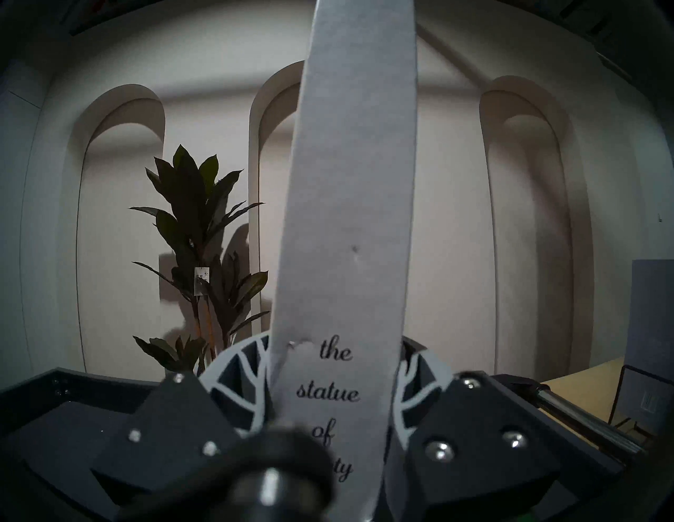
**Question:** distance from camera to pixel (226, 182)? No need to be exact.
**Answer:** approx. 3 ft

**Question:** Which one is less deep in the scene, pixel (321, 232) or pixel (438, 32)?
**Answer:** pixel (321, 232)

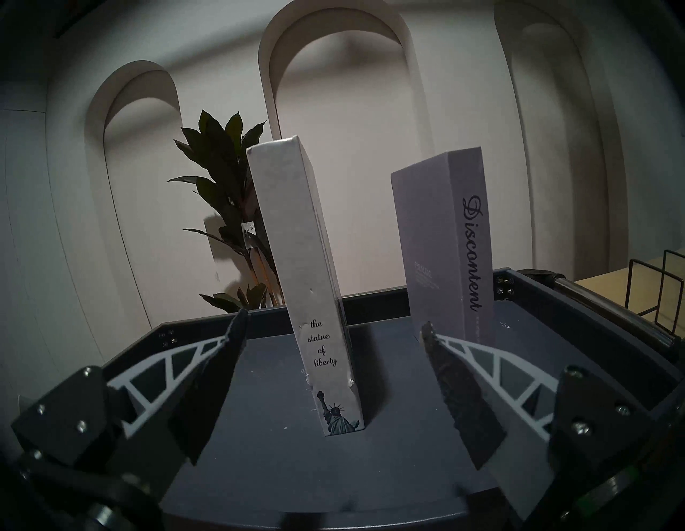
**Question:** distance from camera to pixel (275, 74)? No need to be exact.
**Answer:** approx. 5 ft

